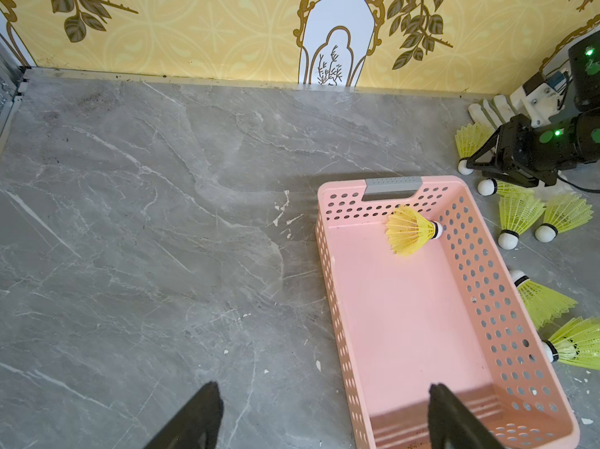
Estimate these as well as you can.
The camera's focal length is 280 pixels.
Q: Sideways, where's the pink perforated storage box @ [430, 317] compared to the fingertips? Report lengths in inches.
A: 5.9 inches to the right.
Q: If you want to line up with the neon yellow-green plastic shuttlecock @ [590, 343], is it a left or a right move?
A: Right, that's it.
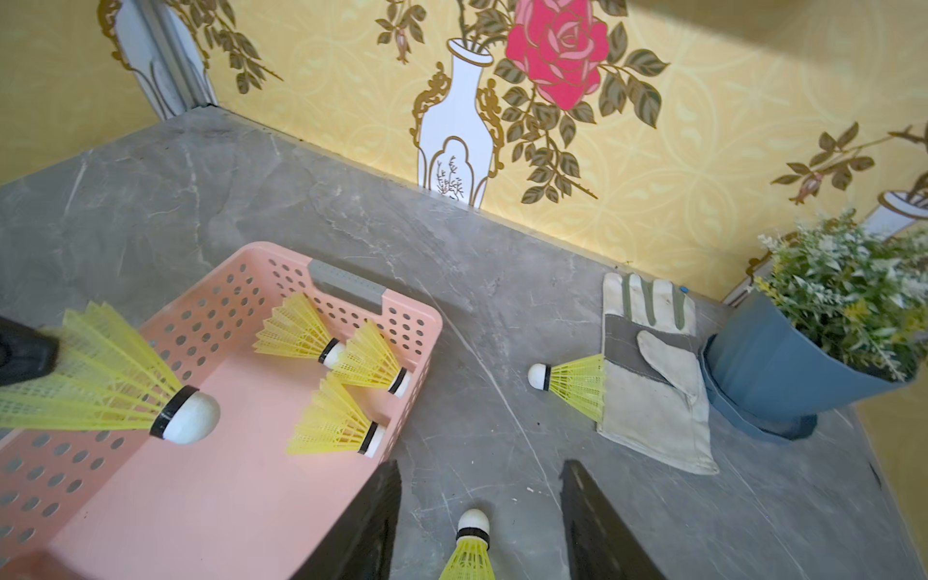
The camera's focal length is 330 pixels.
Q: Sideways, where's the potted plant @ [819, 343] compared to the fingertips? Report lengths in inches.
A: 13.5 inches to the right.
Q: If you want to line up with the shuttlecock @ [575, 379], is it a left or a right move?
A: Right, that's it.
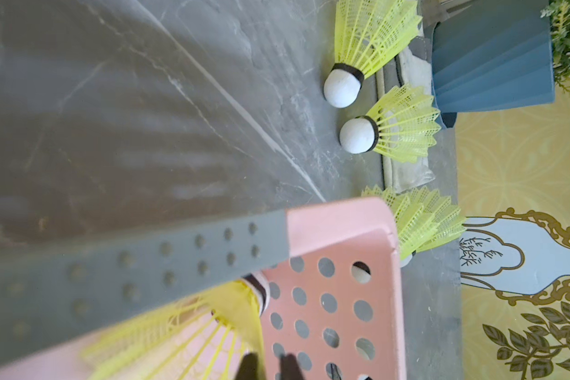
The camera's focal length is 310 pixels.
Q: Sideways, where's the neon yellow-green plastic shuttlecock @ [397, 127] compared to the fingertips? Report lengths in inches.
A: 4.2 inches to the right.
